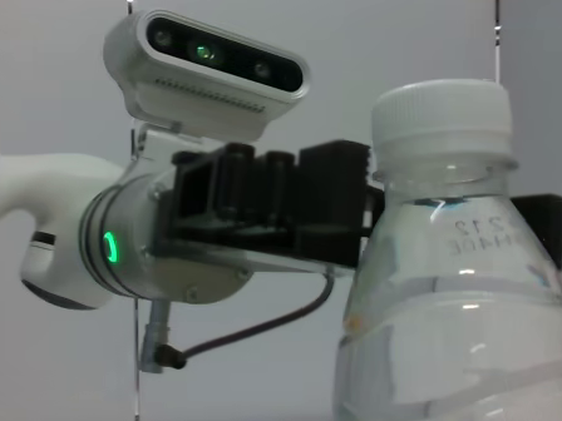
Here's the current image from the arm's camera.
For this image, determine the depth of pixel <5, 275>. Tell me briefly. Maybe 74.9 cm.
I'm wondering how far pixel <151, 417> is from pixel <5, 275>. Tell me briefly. approx 20.4 cm
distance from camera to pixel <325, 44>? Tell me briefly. Estimated at 80.3 cm.
